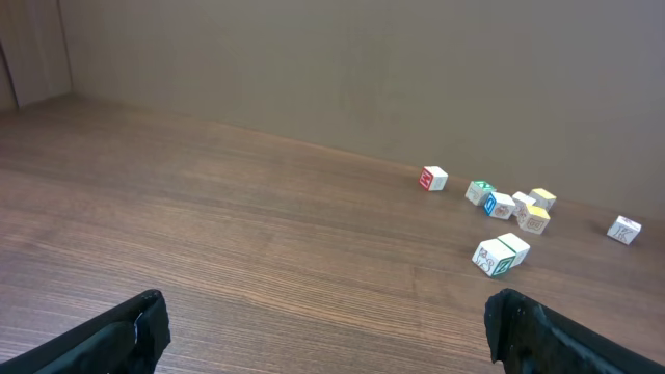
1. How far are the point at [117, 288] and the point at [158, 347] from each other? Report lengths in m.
Around 0.240 meters.
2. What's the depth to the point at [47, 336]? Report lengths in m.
Around 0.239 meters.
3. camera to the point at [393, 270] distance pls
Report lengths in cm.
Around 36.8 centimeters.
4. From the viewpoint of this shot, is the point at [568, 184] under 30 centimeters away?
No.
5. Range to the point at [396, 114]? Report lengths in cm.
Around 59.4 centimeters.
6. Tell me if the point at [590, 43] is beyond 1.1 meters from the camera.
No.
